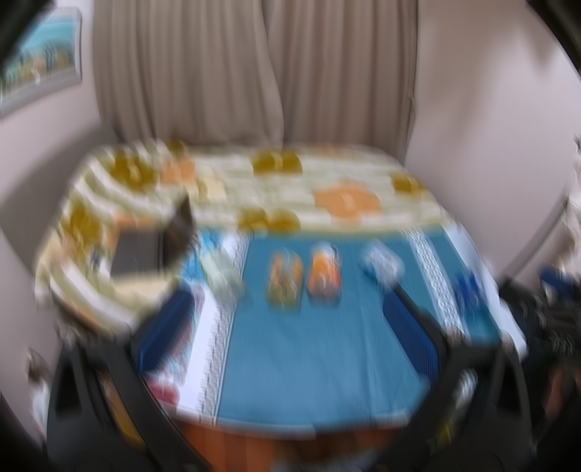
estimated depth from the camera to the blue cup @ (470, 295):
12.4 inches
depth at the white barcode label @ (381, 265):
15.2 inches
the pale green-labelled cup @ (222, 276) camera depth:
13.9 inches
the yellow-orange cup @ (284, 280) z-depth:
14.1 inches
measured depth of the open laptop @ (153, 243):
29.5 inches
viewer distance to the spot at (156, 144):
49.9 inches
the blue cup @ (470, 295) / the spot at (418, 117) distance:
51.4 inches
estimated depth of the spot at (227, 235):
20.5 inches
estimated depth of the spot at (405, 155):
55.3 inches
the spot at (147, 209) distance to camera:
34.9 inches
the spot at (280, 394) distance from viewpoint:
10.2 inches
